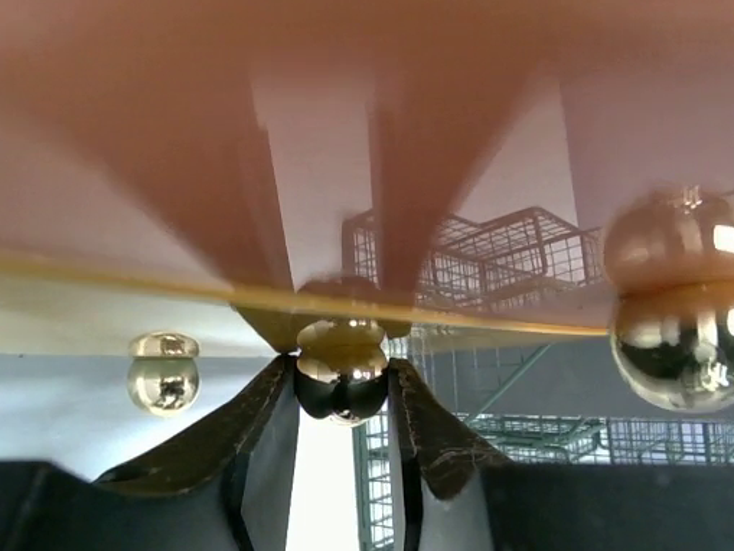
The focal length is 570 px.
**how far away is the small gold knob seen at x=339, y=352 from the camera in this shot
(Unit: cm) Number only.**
12.8

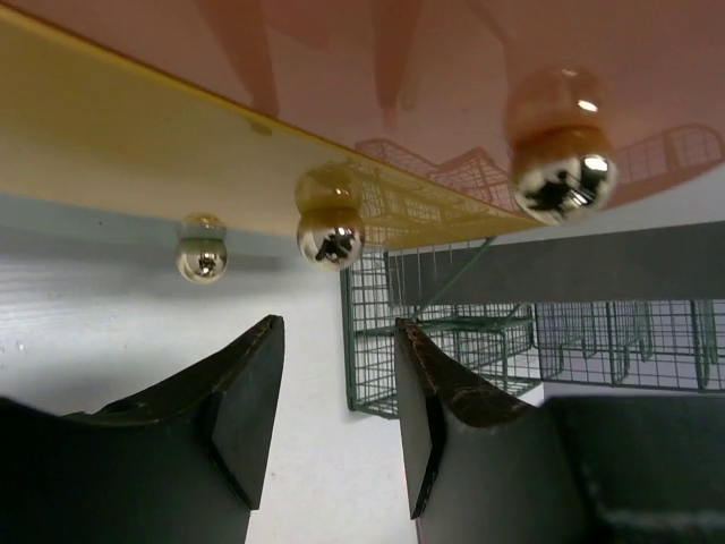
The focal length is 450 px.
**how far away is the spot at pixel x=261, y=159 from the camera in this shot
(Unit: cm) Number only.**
10.3

